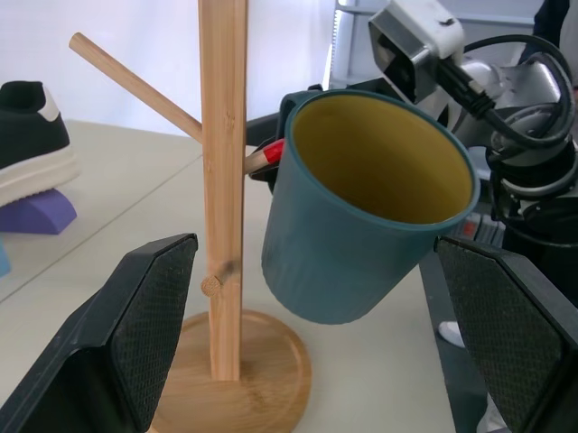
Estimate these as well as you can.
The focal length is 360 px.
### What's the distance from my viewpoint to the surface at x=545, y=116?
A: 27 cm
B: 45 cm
A

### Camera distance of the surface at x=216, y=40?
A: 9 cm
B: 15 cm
B

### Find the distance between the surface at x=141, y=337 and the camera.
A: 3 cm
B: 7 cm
B

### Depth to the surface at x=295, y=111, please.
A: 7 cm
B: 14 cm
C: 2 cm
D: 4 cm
B

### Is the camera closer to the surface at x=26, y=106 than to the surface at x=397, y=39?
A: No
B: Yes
A

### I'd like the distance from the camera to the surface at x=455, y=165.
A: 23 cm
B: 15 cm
B

